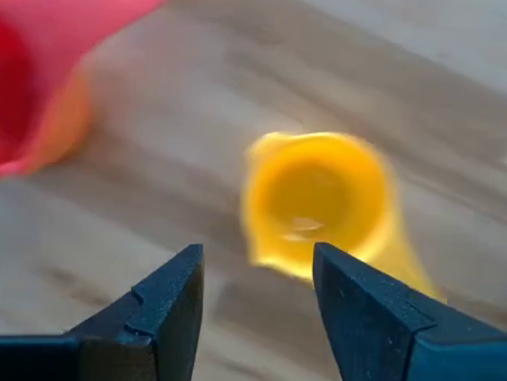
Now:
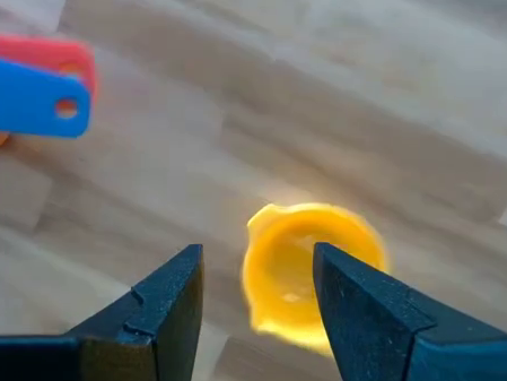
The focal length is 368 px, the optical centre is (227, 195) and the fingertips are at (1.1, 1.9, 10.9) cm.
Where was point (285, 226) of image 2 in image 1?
[288, 157]
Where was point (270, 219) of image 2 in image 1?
[273, 148]
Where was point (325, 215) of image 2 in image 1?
[330, 142]
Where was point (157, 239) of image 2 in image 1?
[164, 181]
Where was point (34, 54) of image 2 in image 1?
out of view
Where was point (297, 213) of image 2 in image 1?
[301, 142]
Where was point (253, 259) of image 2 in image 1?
[255, 190]
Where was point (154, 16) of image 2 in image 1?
out of view
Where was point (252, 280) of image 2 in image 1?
[255, 213]
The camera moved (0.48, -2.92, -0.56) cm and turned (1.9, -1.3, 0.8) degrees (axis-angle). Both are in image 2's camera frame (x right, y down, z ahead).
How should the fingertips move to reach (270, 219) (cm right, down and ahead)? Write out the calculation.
Match in image 1: (273, 148)
Lens distortion: small
Corrected for the turn = (273, 148) rotated by (-1.9, 1.3, -0.8) degrees = (281, 160)
Disparity in y = 160 - 219 = -59 px
Pixels from centre = 160 - 195 = -35 px
Depth = (focal length * move down - pixels from centre * move ahead) / disparity = (368 * (-2.92) - (-35) * (-0.56)) / (-59) = (-1074.56 - 19.6) / (-59) = -1094.16 / (-59) = 18.5 cm
Right of the camera = (x - centre x) * depth / focal length = (270 - 227) * 18.5 / 368 = 2.2 cm
Down from the camera = (y - centre y) * depth / focal length = (219 - 195) * 18.5 / 368 = 1.2 cm
From the fingertips = (right, down, depth) - fingertips = (2.2, 1.2, 18.5) - (1.1, 1.9, 10.9) = (1.1, -0.7, 7.6) cm
Is that point where the fingertips would close? no
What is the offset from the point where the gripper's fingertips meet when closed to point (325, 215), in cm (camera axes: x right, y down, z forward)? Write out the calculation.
Match in image 1: (330, 142)
Lens distortion: small
Corrected for the turn = (330, 142) rotated by (-1.9, 1.3, -0.8) degrees = (338, 153)
Disparity in y = 153 - 215 = -62 px
Pixels from centre = 153 - 195 = -42 px
Depth = (focal length * move down - pixels from centre * move ahead) / disparity = (368 * (-2.92) - (-42) * (-0.56)) / (-62) = (-1074.56 - 23.52) / (-62) = -1098.08 / (-62) = 17.7 cm
Right of the camera = (x - centre x) * depth / focal length = (325 - 227) * 17.7 / 368 = 4.7 cm
Down from the camera = (y - centre y) * depth / focal length = (215 - 195) * 17.7 / 368 = 1.0 cm
From the fingertips = (right, down, depth) - fingertips = (4.7, 1.0, 17.7) - (1.1, 1.9, 10.9) = (3.6, -0.9, 6.8) cm
Is that point where the fingertips would close? no
